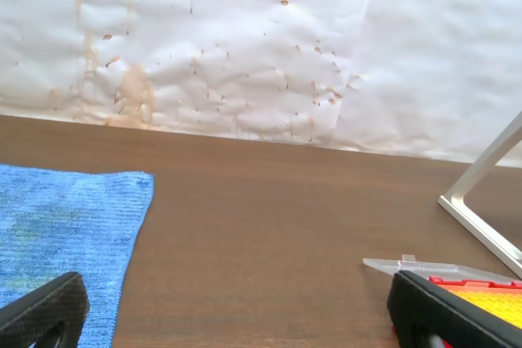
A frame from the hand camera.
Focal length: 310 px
Prompt: If the left and right halves of the photo were swapped, would the part of the tip box @ (494, 297) end up in the left half?
Response: yes

Prompt: If you pull the cloth @ (24, 232) toward the centre of the photo, on which side of it are you, right or left?
Response: right

